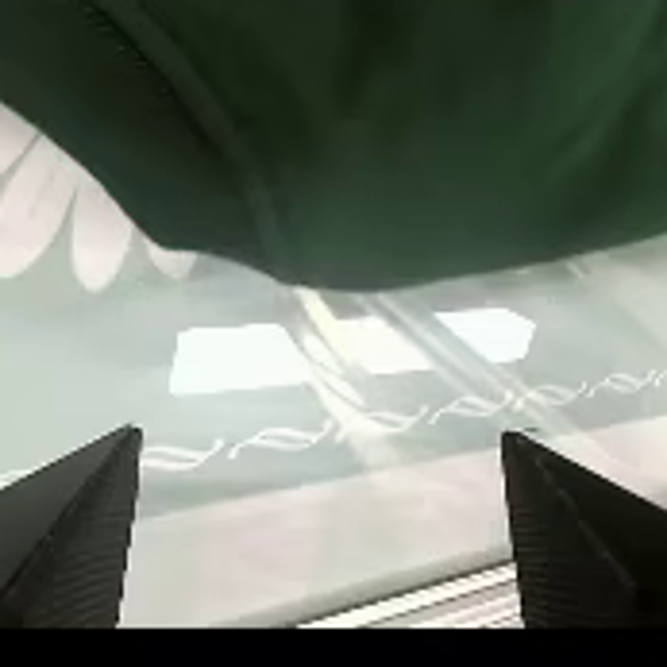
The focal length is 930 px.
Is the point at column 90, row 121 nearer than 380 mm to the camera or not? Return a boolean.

True

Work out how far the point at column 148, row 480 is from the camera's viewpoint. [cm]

It's 25.2 cm away.

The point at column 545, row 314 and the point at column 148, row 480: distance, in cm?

Roughly 13.8 cm.

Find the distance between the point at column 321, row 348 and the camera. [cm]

That's 26.1 cm.

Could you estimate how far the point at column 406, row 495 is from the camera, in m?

About 0.311 m from the camera.

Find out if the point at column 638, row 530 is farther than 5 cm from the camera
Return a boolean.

True

